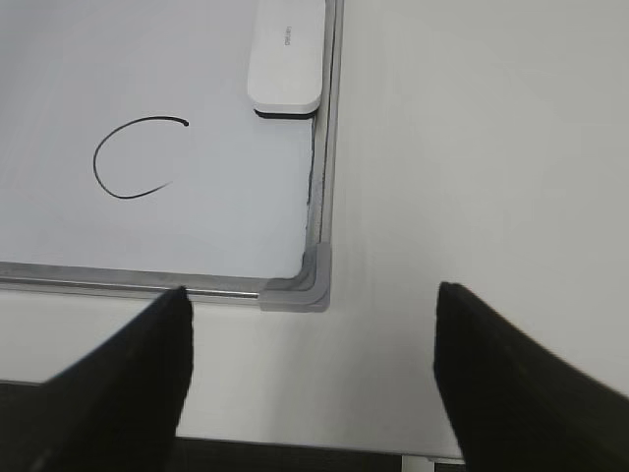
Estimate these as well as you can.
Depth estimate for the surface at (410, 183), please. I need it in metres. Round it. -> 0.39 metres
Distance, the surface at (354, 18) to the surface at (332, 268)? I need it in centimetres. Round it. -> 27 centimetres
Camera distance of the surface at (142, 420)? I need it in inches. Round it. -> 3 inches
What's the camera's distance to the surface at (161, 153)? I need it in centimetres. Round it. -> 39 centimetres
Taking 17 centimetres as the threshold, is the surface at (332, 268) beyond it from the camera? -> yes
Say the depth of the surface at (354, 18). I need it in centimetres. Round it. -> 48 centimetres
